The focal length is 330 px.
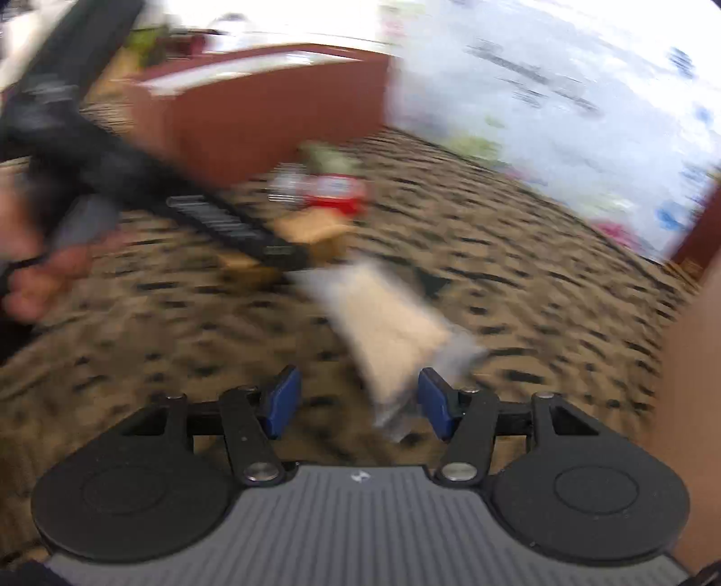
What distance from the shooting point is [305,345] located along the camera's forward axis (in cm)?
18.2

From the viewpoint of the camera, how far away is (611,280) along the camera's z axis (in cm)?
25.1

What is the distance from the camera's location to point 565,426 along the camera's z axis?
7.4cm

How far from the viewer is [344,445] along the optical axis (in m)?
0.14

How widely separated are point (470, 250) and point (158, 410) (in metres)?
0.24

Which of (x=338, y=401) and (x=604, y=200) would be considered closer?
(x=338, y=401)

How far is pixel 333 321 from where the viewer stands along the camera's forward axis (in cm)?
19.6

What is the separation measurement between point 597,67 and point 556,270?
0.24 m

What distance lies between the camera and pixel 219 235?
124 mm

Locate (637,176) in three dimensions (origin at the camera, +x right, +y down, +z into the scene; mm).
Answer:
(305, -129, 262)

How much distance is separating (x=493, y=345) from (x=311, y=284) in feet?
0.40

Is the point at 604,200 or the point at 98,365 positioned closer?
the point at 98,365

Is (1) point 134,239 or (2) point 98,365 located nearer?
(2) point 98,365

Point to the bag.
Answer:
[392,329]

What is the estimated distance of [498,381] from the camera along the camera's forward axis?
17.5 centimetres

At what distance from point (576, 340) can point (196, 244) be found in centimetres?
28.9

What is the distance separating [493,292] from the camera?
224 millimetres

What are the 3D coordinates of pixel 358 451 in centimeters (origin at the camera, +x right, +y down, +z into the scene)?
(-0.1, 7.3, 14.3)
